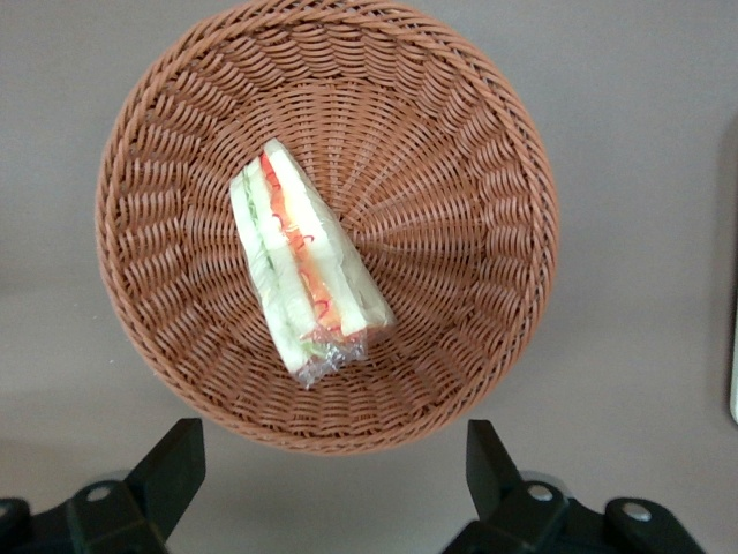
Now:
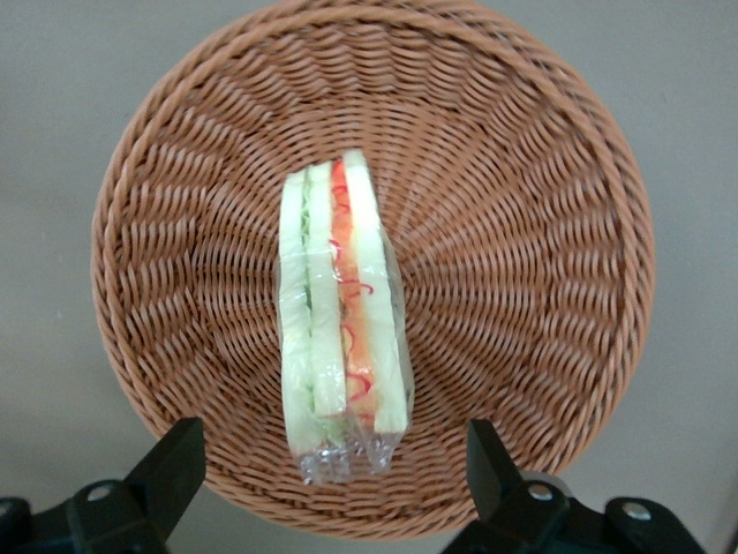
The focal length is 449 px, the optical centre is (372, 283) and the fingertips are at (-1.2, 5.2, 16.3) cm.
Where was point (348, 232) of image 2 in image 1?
[283, 202]
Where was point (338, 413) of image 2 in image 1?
[312, 331]
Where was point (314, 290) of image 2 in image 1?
[271, 254]
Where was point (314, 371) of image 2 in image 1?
[286, 309]
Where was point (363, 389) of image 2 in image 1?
[325, 308]
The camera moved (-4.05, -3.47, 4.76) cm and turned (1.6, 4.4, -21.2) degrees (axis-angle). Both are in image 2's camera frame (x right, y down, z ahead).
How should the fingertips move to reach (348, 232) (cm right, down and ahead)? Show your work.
Match in image 1: (283, 202)
Lens distortion: small
With the camera's turn undone = (283, 202) rotated by (-1.6, -4.4, 21.2) degrees = (282, 180)
Disparity in x = 282 - 348 = -66 px
Pixels from centre = 282 - 372 = -90 px
Depth = (focal length * move right - pixels from centre * move ahead) / disparity = (449 * (-4.05) - (-90) * 4.76) / (-66) = (-1818.45 - (-428.4)) / (-66) = -1390.05 / (-66) = 21.1 cm
Right of the camera = (x - centre x) * depth / focal length = (348 - 372) * 21.1 / 449 = -1.1 cm
Down from the camera = (y - centre y) * depth / focal length = (232 - 283) * 21.1 / 449 = -2.4 cm
Offset = (right, down, depth) - fingertips = (-1.1, -2.4, 21.1) - (-1.2, 5.2, 16.3) = (0.1, -7.6, 4.8) cm
Between the fingers? no
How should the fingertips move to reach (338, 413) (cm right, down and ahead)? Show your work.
Match in image 1: (312, 331)
Lens distortion: small
With the camera's turn undone = (312, 331) rotated by (-1.6, -4.4, 21.2) degrees = (261, 312)
Disparity in y = 312 - 413 = -101 px
Pixels from centre = 312 - 283 = 29 px
Depth = (focal length * move down - pixels from centre * move ahead) / disparity = (449 * (-3.47) - 29 * 4.76) / (-101) = (-1558.03 - 138.04) / (-101) = -1696.07 / (-101) = 16.8 cm
Right of the camera = (x - centre x) * depth / focal length = (338 - 372) * 16.8 / 449 = -1.3 cm
Down from the camera = (y - centre y) * depth / focal length = (413 - 283) * 16.8 / 449 = 4.9 cm
Offset = (right, down, depth) - fingertips = (-1.3, 4.9, 16.8) - (-1.2, 5.2, 16.3) = (-0.1, -0.3, 0.5) cm
Between the fingers? maybe
